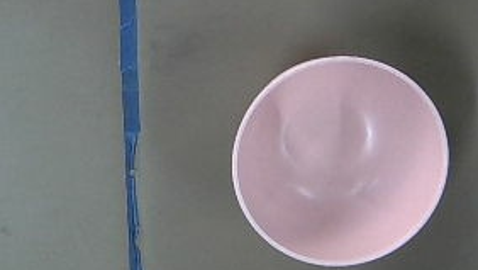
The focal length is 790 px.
Along the viewing direction, how far away is the bowl?
48.2 cm

Give me the width of the bowl, please.
11.8 cm

